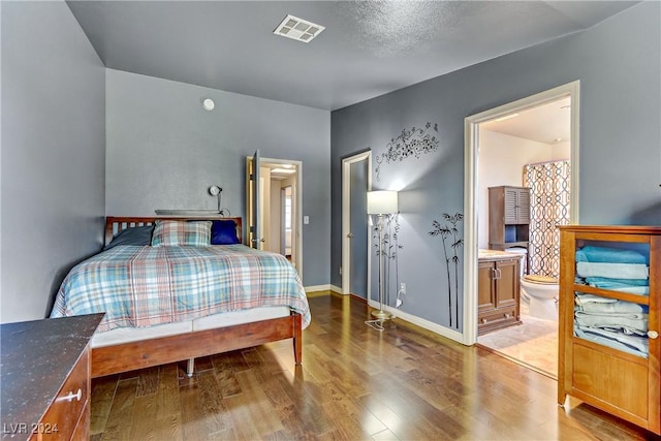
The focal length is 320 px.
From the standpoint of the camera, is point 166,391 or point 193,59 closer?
point 166,391

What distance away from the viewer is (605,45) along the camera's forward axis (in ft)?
6.97

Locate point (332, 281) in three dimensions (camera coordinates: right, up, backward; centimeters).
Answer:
(2, -96, -501)

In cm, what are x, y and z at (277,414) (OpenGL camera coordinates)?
(-32, -116, -190)

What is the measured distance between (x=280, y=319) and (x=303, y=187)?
2605 mm

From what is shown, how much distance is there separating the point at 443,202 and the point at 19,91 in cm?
322

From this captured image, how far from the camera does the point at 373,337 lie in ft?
10.3

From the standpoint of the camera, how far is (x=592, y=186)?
7.17ft

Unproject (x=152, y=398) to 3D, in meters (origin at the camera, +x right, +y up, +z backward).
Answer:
(-1.15, -1.15, -2.07)

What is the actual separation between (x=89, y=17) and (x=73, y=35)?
0.19m

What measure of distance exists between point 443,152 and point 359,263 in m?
1.99

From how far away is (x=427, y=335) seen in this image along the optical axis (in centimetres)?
321

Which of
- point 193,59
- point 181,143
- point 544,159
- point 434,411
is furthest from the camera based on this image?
point 544,159

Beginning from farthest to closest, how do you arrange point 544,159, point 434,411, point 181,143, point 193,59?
point 544,159 → point 181,143 → point 193,59 → point 434,411

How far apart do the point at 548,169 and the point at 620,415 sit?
13.6ft

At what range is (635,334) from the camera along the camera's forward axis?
5.68 feet

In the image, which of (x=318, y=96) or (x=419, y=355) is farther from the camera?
(x=318, y=96)

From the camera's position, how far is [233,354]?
8.96ft

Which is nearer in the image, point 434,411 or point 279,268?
point 434,411

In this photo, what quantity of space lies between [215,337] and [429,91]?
10.2 feet

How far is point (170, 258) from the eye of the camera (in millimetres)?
2342

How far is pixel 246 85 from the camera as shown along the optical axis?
12.6 feet

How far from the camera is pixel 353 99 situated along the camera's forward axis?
428 cm
